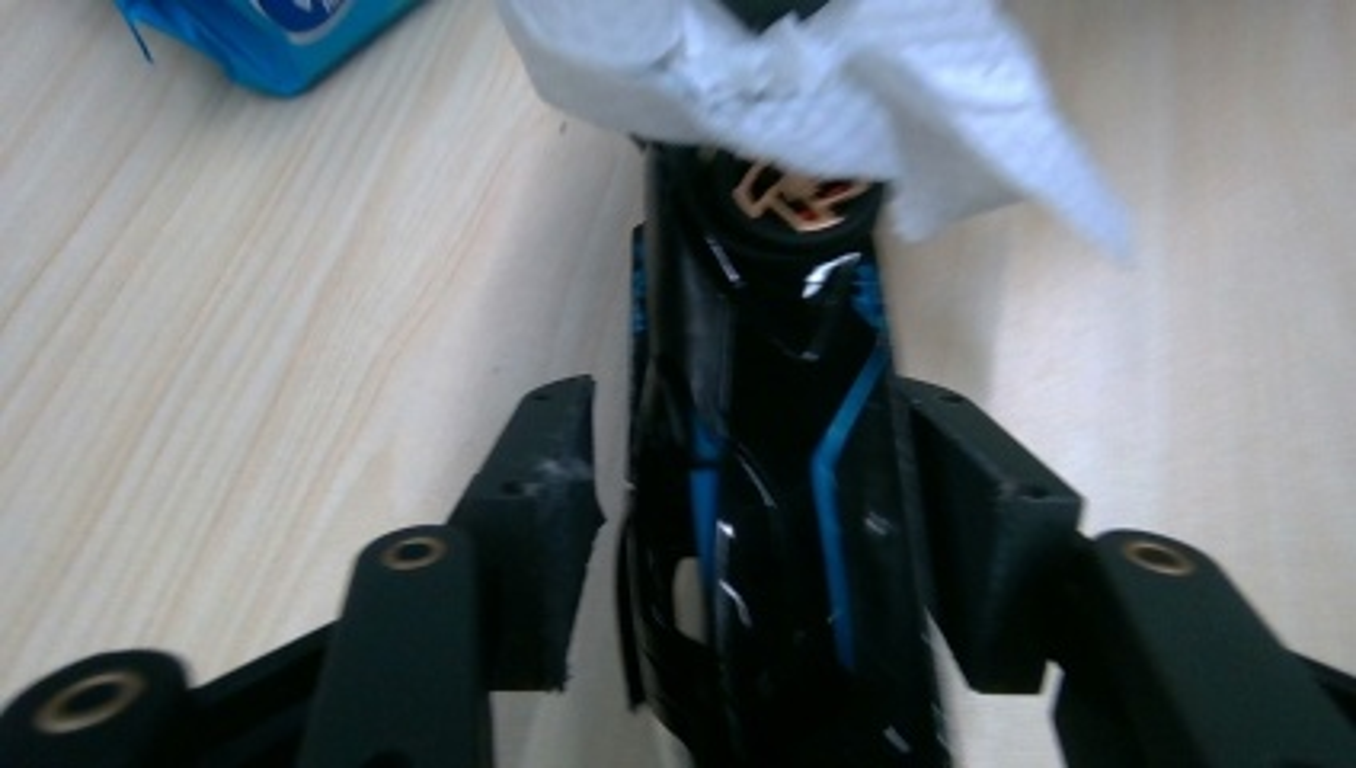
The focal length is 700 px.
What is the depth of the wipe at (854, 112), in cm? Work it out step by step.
Actual size ≈ 7.2 cm
Edges: (538, 88), (1068, 129)
Size in the image = √((1068 − 538)² + (129 − 88)²) = 532 px
Distance from the camera = focal length × actual size / size in the image = 700 × 7.2 / 532 = 9.5 cm
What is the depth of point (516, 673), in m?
0.076
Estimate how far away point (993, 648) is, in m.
0.074
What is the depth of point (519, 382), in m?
0.151
